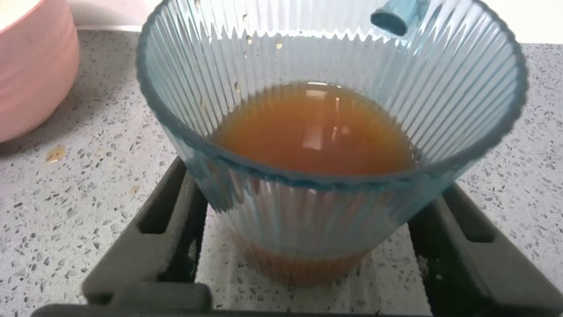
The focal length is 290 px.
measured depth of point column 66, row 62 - 169 mm
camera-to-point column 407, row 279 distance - 135 mm
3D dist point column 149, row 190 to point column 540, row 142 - 247 mm
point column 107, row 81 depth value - 219 mm
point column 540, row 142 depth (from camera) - 184 mm
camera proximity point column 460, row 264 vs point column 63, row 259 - Point column 460, row 264
